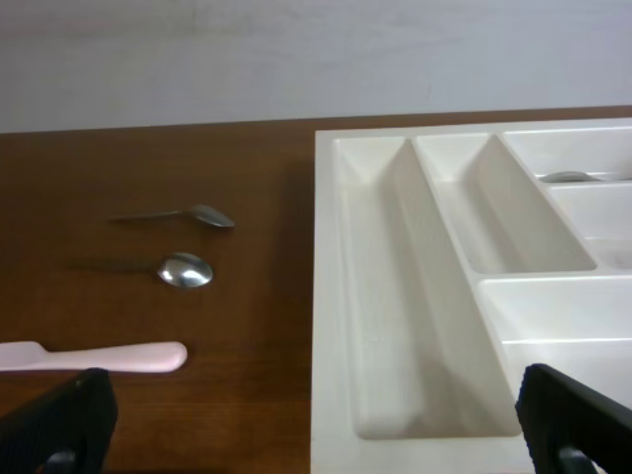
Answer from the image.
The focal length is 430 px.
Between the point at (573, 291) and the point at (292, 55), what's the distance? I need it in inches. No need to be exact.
around 17 inches
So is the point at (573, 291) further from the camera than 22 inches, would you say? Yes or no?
no
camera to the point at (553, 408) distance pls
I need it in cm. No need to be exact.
around 8 centimeters
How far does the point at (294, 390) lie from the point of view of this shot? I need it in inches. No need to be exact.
around 10 inches
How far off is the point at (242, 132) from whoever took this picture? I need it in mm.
around 556 millimeters
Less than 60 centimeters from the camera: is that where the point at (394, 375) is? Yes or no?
yes
